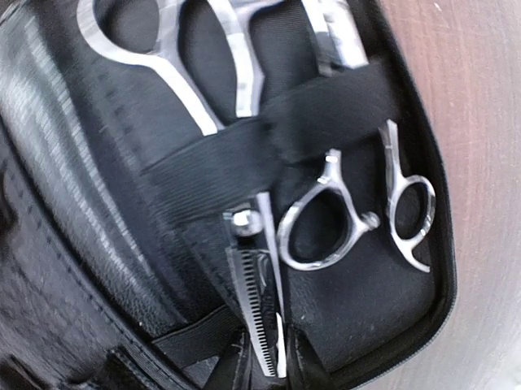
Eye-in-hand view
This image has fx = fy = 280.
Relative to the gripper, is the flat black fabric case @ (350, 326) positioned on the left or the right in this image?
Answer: right
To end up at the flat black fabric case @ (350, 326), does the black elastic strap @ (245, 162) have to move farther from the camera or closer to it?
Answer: farther
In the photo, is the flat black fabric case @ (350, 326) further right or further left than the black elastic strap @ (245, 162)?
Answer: right
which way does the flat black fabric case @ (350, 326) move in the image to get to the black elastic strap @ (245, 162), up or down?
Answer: up
